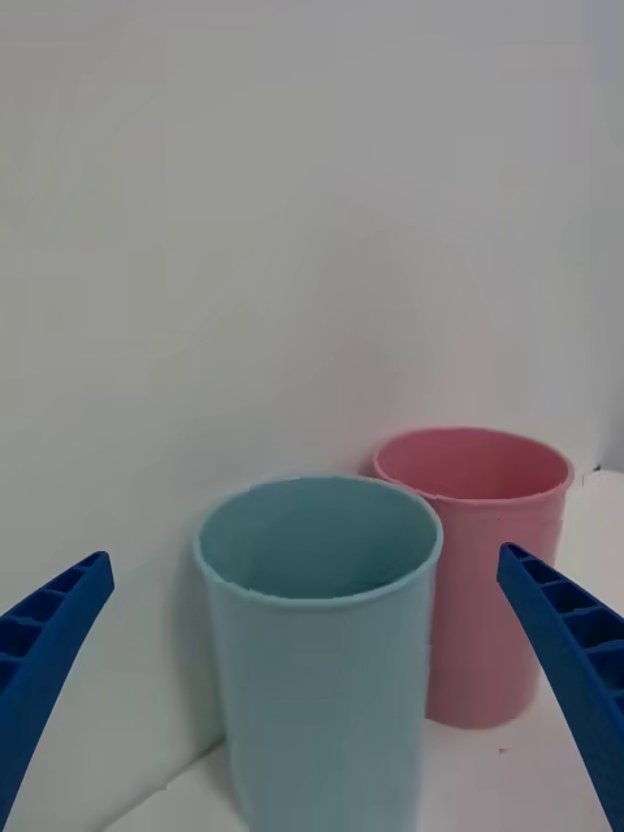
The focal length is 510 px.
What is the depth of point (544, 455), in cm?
45.9
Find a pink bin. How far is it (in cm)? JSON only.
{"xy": [480, 663], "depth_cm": 41.4}
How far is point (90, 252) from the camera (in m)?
0.290
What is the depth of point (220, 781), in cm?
40.6
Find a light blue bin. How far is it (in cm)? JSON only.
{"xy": [321, 619], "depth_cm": 27.4}
